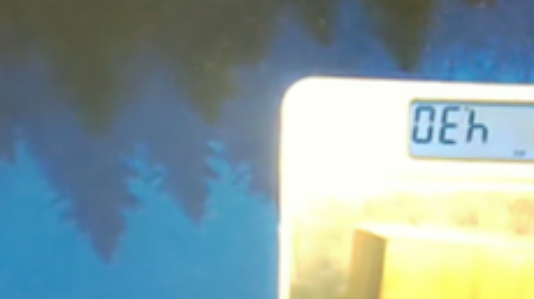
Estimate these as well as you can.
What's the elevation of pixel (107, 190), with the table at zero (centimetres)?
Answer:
0.0
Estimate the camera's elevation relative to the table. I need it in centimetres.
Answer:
27.1
